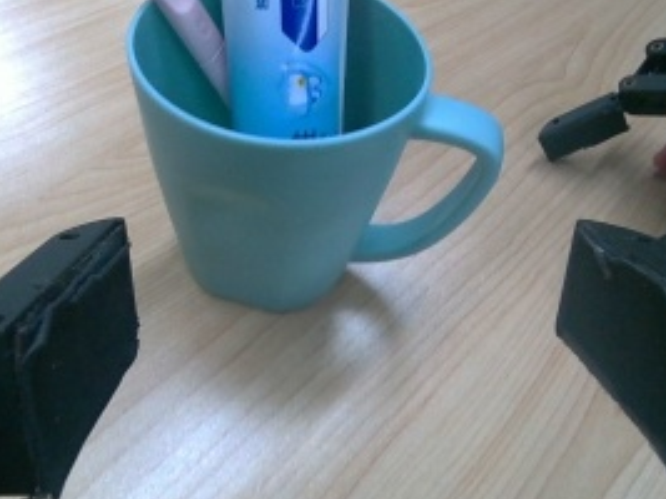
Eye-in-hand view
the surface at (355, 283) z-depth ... 0.23 metres.
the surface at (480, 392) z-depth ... 0.21 metres.
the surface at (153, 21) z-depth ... 0.16 metres.
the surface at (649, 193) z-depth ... 0.29 metres.
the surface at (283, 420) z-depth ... 0.19 metres.
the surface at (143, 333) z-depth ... 0.21 metres.
